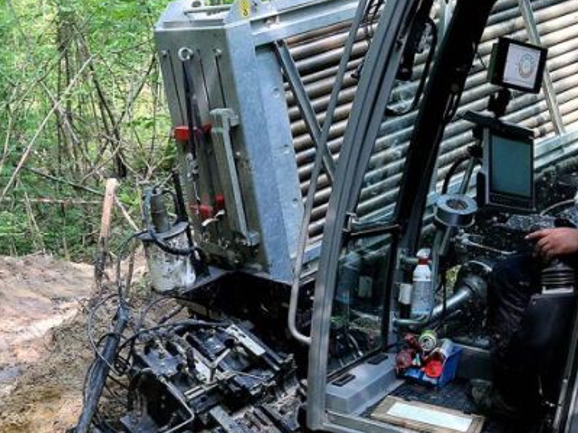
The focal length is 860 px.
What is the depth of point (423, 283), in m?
3.908
